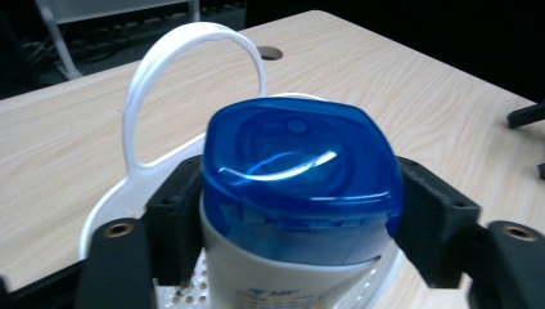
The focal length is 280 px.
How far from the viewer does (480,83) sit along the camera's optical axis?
0.465 metres

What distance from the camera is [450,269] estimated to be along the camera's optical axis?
0.073 meters

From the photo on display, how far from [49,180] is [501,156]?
0.484 metres

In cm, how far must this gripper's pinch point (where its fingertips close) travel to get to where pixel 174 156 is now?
5.9

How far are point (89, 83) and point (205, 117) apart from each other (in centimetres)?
15.2

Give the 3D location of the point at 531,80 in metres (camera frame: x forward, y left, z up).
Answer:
(0.570, -0.532, 0.153)

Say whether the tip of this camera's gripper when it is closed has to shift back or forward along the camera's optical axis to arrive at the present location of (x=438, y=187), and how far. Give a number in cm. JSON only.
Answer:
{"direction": "back", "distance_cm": 3.7}

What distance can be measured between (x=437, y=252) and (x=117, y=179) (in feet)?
0.819

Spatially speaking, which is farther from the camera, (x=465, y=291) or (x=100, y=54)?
(x=100, y=54)

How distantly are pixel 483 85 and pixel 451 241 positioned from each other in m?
0.516

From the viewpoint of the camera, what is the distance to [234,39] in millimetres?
128

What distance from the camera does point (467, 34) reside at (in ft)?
2.130

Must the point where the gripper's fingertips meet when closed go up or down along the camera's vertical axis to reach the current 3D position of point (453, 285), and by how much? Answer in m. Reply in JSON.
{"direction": "down", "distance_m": 0.028}

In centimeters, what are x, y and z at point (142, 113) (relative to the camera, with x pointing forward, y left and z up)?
(30.7, 14.4, 4.5)

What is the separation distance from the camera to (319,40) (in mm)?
497

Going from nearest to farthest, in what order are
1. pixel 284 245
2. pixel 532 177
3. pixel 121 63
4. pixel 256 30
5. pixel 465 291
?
pixel 284 245, pixel 465 291, pixel 532 177, pixel 256 30, pixel 121 63

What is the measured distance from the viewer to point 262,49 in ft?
1.476

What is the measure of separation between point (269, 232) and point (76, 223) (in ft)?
0.704

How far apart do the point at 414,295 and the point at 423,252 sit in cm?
16.7

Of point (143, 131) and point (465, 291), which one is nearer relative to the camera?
point (465, 291)

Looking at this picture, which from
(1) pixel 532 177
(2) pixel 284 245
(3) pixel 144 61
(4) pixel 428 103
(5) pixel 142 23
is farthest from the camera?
(5) pixel 142 23

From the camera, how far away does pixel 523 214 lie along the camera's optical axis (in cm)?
28.0

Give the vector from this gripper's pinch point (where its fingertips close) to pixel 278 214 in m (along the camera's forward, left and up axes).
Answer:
(-0.051, 0.008, -0.006)

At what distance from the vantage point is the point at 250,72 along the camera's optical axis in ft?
1.296

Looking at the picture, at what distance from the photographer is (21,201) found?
220 mm

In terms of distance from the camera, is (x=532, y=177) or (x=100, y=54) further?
(x=100, y=54)

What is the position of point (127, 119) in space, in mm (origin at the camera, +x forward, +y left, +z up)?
(110, 57, 14)
